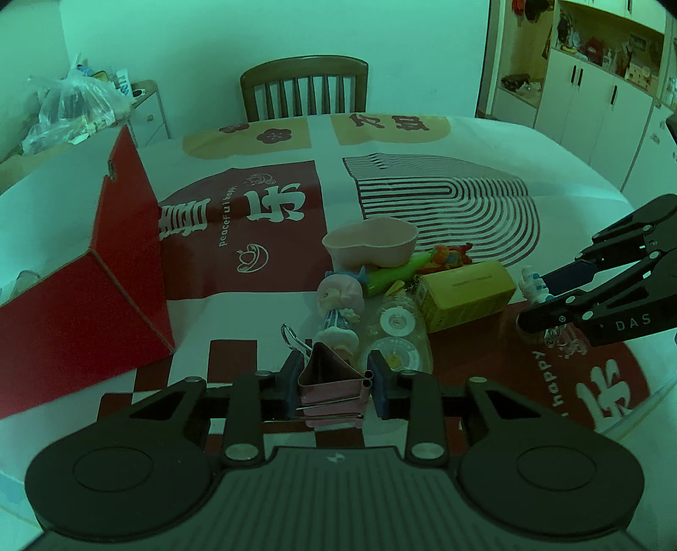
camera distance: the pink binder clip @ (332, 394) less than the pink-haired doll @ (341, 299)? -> yes
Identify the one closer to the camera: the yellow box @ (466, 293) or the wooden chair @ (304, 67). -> yellow box
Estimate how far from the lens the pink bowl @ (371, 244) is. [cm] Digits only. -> 24.6
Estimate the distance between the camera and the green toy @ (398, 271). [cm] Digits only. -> 23.1
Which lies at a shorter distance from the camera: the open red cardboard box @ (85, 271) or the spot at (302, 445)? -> open red cardboard box @ (85, 271)
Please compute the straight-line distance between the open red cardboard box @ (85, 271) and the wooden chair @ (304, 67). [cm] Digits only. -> 106.2
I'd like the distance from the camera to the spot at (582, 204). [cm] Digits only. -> 32.8
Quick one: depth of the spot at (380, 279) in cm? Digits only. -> 22.9
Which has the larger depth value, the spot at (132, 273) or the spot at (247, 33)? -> spot at (247, 33)
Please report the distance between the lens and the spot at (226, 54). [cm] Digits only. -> 83.2
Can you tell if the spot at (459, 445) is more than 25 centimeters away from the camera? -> no
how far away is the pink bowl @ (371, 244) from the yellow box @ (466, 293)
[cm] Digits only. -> 8.4
